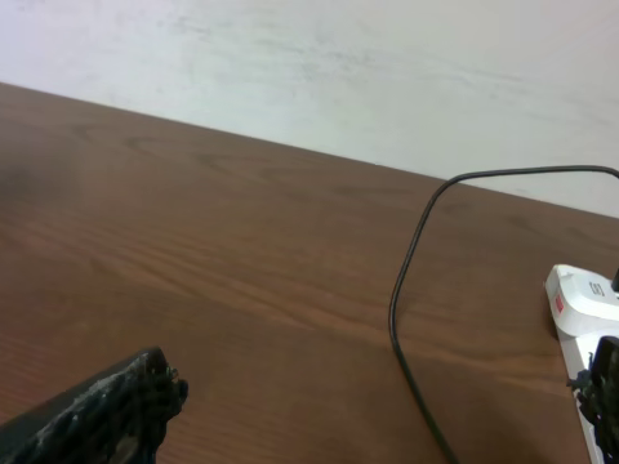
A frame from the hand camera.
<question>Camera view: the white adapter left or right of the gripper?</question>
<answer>right</answer>
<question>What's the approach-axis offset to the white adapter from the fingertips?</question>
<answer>19.2cm</answer>
